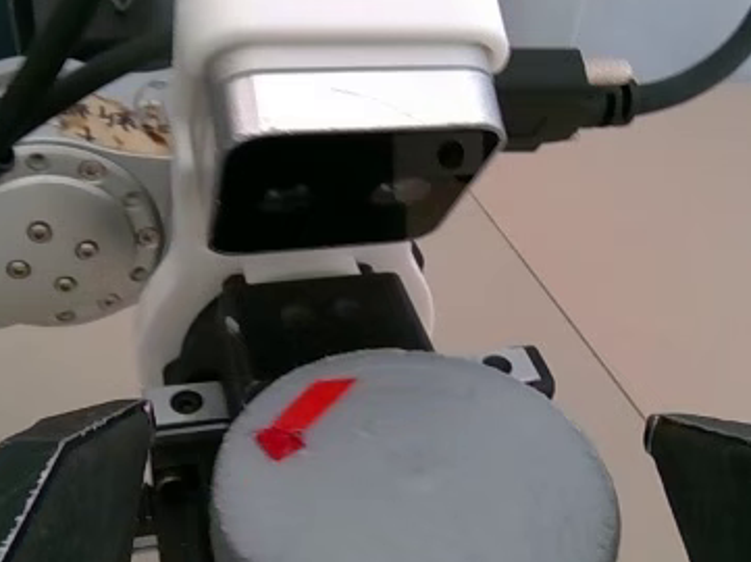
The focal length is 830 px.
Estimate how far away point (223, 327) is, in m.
0.146
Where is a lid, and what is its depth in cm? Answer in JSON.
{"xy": [410, 527], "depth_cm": 8.8}
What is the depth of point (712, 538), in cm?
8.8
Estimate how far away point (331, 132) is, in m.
0.103
